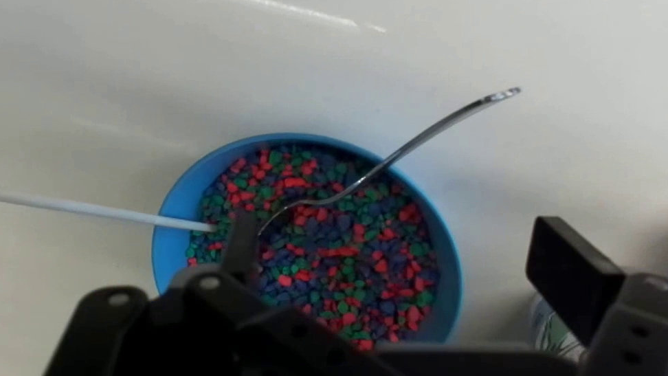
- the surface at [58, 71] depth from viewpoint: 0.32 m.
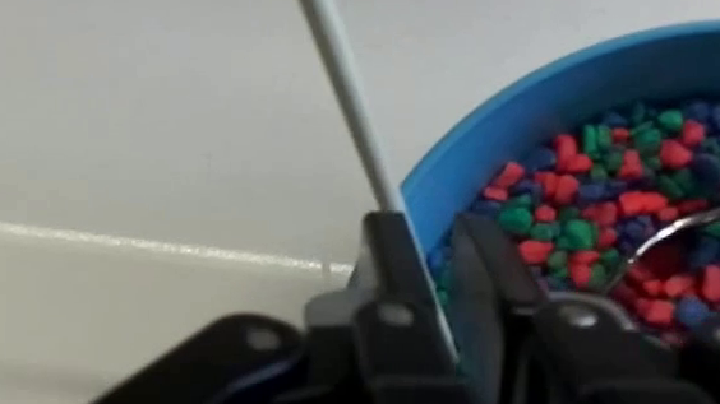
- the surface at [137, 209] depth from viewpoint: 0.29 m.
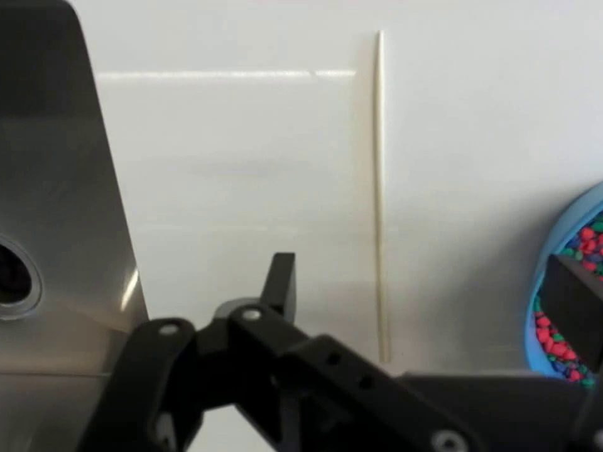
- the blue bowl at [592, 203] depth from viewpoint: 0.21 m.
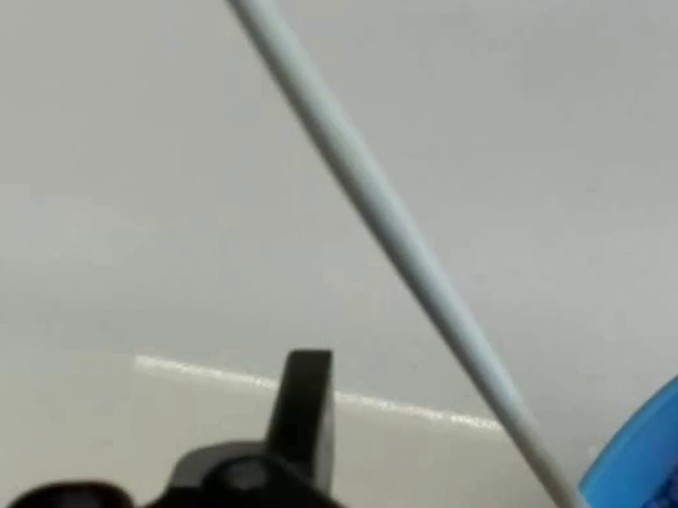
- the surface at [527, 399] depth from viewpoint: 0.27 m.
